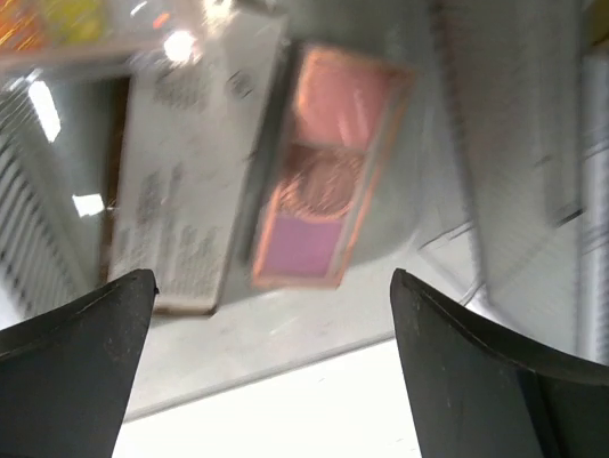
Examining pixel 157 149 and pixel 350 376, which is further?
pixel 350 376

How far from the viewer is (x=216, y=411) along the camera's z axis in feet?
0.832

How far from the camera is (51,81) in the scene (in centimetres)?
13.7

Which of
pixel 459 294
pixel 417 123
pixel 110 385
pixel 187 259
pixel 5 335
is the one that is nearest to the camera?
pixel 5 335

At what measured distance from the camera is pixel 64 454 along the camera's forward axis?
0.089 metres

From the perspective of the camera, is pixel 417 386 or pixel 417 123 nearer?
pixel 417 386

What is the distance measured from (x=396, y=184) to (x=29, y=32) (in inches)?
6.21

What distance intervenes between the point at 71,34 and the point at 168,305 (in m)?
0.109

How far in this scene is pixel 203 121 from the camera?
0.154 m

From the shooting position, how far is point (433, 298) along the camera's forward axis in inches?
4.45

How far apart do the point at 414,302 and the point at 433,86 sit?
0.370 feet

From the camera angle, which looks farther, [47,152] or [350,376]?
[350,376]

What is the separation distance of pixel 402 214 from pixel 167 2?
0.145 metres

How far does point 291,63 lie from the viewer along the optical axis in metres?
0.168

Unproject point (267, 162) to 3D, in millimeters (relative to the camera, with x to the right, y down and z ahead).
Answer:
(-16, -28, 187)

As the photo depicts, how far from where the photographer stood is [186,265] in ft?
0.594

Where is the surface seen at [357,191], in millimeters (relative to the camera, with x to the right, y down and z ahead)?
(23, -16, 196)

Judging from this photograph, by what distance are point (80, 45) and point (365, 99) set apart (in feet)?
0.330

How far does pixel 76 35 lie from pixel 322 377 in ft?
0.719

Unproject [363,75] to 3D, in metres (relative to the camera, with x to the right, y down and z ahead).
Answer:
(0.022, -0.058, 0.169)

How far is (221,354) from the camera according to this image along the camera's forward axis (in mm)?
234

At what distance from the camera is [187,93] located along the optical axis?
0.148 metres

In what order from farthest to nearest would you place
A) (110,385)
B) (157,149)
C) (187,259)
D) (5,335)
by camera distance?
(187,259)
(157,149)
(110,385)
(5,335)
